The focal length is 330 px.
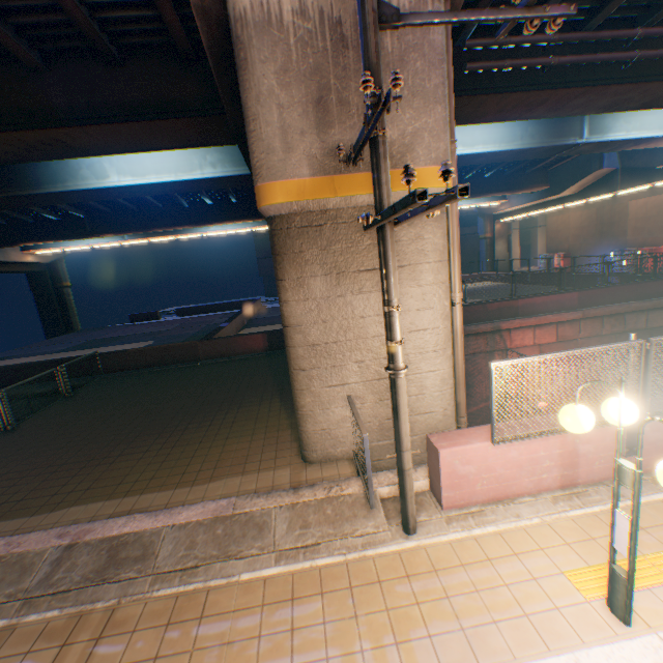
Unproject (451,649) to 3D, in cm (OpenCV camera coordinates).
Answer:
(115, 306, 320)

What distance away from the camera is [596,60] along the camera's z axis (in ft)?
29.7

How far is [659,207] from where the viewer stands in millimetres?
24828

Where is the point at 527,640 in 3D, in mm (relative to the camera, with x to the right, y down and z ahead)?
(1889, 2975, 3189)

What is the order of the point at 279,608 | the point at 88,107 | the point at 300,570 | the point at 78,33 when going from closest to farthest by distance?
the point at 279,608 → the point at 300,570 → the point at 78,33 → the point at 88,107

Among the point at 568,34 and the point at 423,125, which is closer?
the point at 423,125

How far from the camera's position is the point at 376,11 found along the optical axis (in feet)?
11.1

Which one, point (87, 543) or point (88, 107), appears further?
point (88, 107)

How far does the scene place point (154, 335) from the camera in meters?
24.6

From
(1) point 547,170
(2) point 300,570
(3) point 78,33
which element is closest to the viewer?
(2) point 300,570

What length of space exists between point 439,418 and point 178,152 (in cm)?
1412

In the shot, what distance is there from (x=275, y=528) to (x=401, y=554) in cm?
178

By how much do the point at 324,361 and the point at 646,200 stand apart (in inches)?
1308

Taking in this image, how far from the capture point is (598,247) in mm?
30203

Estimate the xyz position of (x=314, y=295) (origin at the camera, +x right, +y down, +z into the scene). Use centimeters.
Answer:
(-29, -60, 559)

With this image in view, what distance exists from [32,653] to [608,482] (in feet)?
25.2

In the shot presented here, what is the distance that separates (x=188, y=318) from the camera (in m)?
33.1

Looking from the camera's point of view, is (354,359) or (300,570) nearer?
(300,570)

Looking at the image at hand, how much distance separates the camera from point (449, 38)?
18.0 feet

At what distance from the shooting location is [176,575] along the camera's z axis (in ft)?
14.2

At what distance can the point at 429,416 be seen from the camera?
6.24 m

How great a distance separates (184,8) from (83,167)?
9030 millimetres

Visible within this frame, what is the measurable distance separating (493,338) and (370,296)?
1247cm
